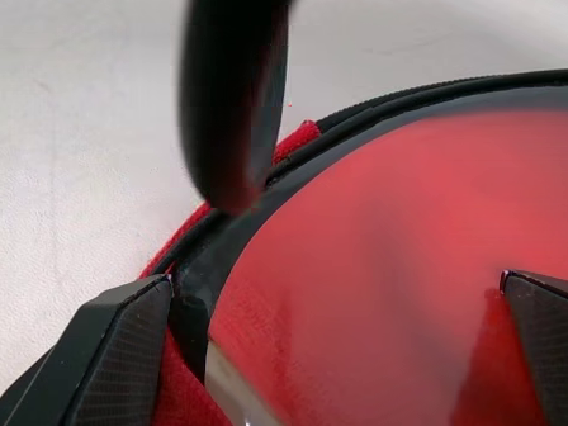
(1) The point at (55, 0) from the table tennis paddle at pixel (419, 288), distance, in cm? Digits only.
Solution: 17
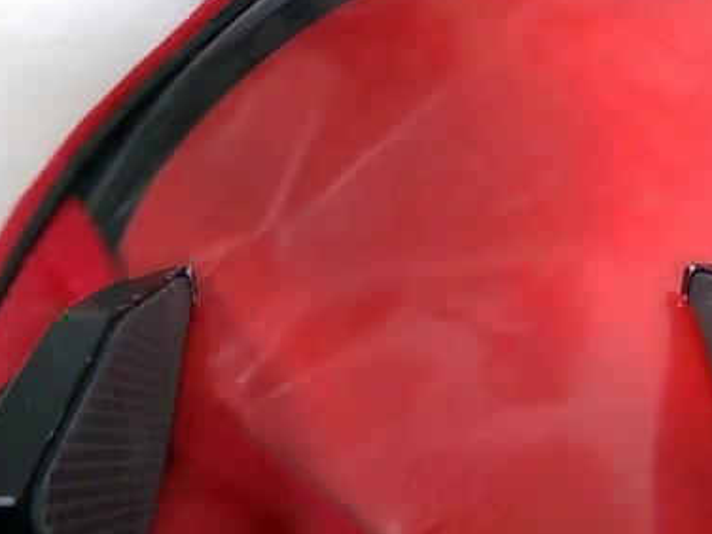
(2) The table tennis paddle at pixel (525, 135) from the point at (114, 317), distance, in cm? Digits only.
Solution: 7
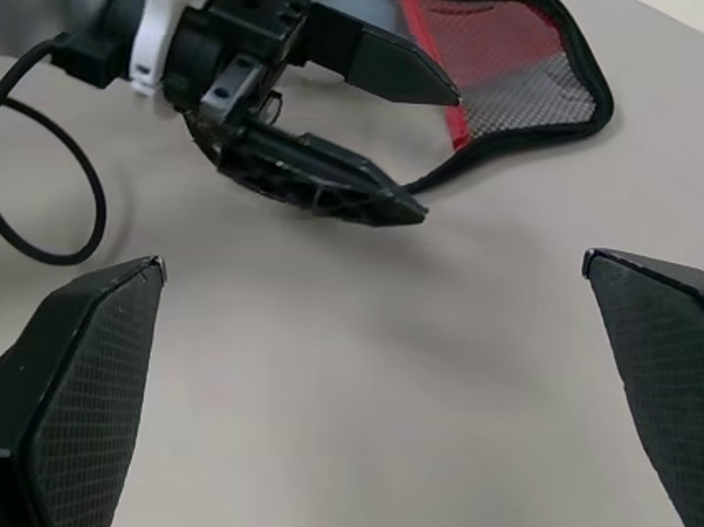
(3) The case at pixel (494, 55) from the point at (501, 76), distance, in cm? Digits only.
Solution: 2
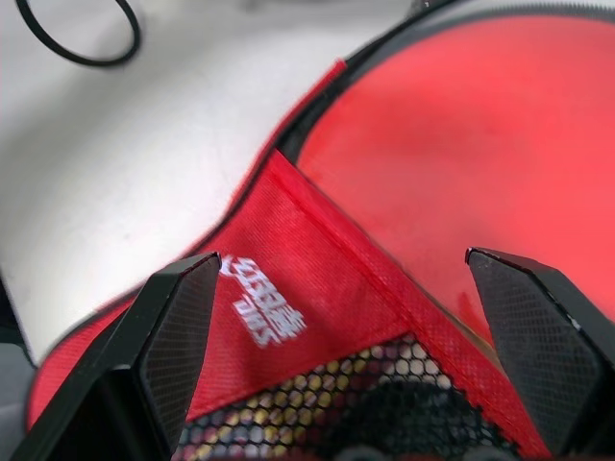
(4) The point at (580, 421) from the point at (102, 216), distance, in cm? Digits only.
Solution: 19
